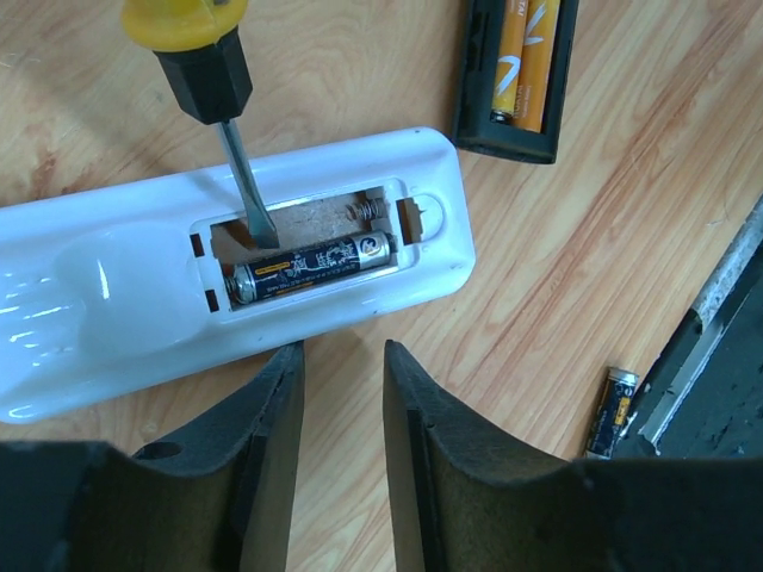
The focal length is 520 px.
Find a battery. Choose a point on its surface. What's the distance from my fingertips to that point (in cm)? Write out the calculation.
Where the fingertips would meet: at (341, 351), depth ≈ 14.9 cm
Battery: at (314, 265), depth ≈ 13.4 cm
Ahead = object depth − fingertip depth = 13.4 − 14.9 = -1.5 cm
Right of the fingertips ≈ -0.7 cm
Down from the fingertips ≈ -2.4 cm
Distance = √(ahead² + right² + down²) = √((-1.5)² + (-0.7)² + (-2.4)²) = 2.9 cm
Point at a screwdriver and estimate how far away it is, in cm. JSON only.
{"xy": [184, 29], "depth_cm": 7.3}
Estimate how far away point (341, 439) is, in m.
0.162
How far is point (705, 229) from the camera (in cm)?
20.8
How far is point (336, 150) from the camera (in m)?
0.134
